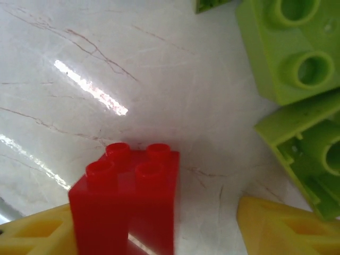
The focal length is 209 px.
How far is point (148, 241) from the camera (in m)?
0.063
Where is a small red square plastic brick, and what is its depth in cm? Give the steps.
Pixel: (128, 207)
Edges: (68, 199), (174, 199)
Size in pixels = 174 - 68 = 106 px
Real size: about 3.1 cm
Distance from the camera = focal length * real size / size in pixels = 209 * 3.1 / 106 = 6.1 cm
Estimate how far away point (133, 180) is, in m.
0.065
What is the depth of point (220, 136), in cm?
8.3
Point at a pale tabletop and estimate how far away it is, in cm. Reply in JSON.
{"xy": [80, 53], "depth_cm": 7.9}
